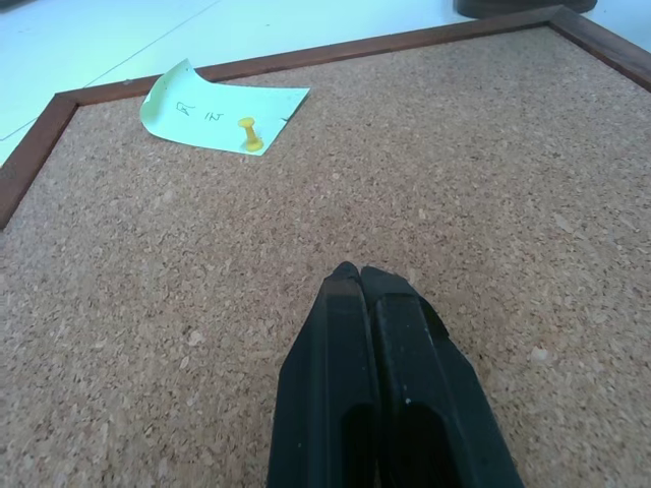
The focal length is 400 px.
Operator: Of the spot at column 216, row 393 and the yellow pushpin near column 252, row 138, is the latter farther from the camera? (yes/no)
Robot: Yes
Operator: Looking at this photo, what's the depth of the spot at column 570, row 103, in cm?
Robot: It's roughly 16.0cm from the lens.
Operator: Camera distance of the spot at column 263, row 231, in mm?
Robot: Its depth is about 131mm.
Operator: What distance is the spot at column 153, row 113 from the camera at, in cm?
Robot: I'd estimate 19.0cm.
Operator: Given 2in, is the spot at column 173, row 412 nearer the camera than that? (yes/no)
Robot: No
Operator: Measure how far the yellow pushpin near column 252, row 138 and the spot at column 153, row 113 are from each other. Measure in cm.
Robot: 6.2cm
